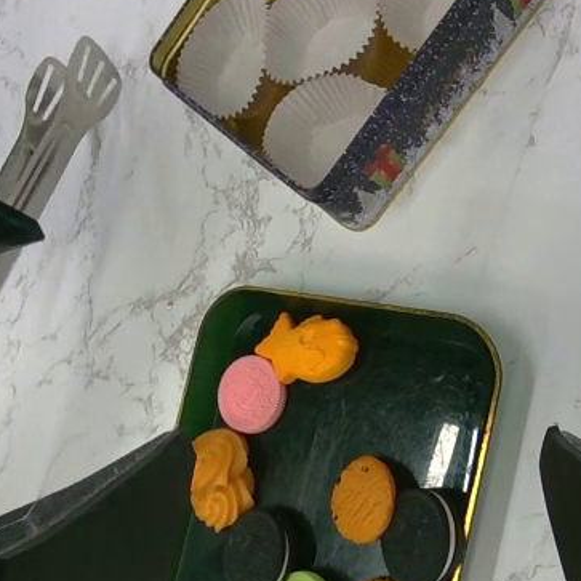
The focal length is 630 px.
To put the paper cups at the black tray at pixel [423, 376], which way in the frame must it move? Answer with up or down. down
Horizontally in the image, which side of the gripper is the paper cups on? left
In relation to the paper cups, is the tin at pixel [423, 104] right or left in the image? right
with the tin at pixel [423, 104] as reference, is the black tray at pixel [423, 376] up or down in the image down
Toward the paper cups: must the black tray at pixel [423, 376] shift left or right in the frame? left
